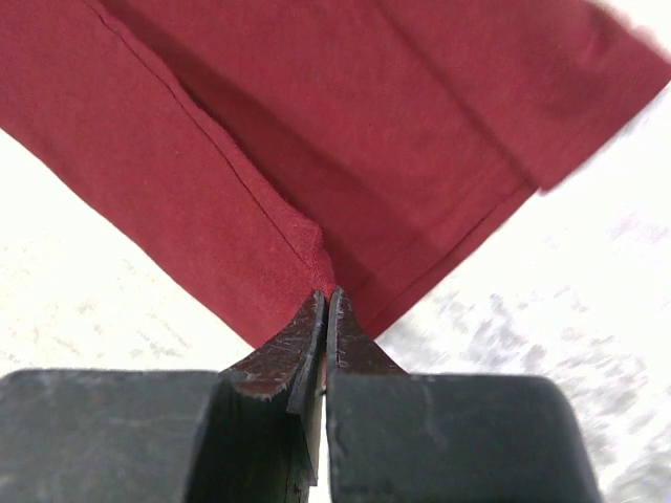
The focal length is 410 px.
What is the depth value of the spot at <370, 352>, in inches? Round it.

Roughly 4 inches.

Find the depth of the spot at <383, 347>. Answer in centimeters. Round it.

The spot at <383, 347> sits about 25 centimeters away.

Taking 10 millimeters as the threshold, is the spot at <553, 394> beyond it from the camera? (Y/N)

Y.

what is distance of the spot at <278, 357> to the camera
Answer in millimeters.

The camera is 86 millimeters from the spot at <278, 357>.

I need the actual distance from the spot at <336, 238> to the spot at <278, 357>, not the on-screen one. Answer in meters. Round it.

Close to 0.16 meters.

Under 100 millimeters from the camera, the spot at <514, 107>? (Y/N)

N.

